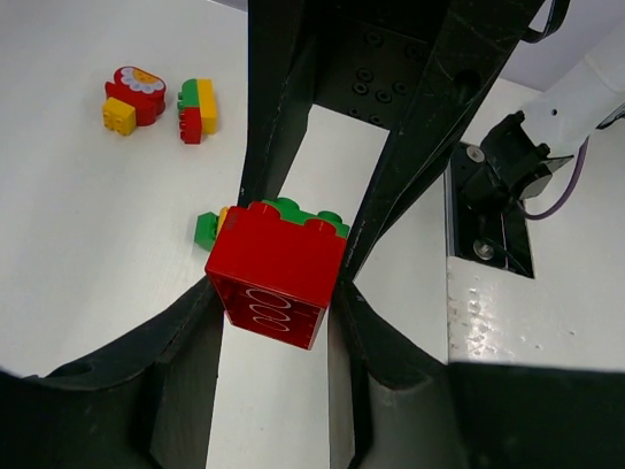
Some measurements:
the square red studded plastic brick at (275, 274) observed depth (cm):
10.6
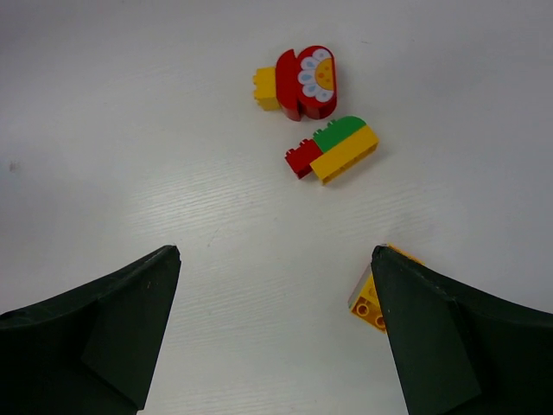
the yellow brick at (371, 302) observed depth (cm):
26.8
